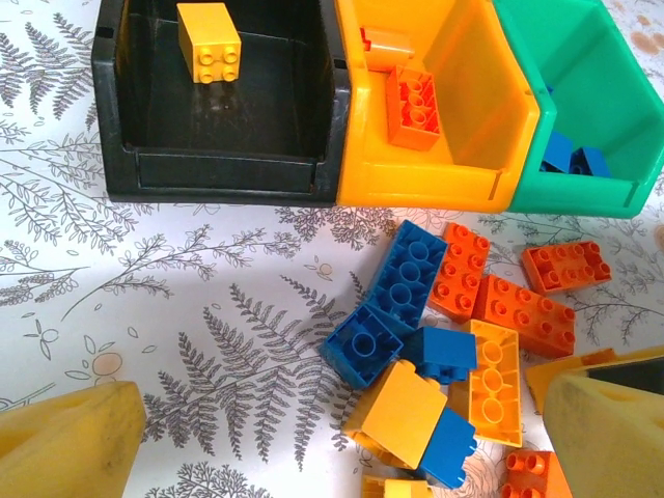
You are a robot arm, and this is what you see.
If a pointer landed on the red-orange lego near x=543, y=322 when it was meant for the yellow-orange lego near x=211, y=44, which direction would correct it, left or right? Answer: left
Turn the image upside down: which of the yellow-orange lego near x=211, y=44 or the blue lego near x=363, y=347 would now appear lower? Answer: the yellow-orange lego
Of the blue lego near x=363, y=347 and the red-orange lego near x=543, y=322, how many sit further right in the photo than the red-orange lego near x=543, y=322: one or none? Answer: none
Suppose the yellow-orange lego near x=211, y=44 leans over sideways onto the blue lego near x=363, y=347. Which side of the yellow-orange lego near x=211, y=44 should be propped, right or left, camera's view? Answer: right
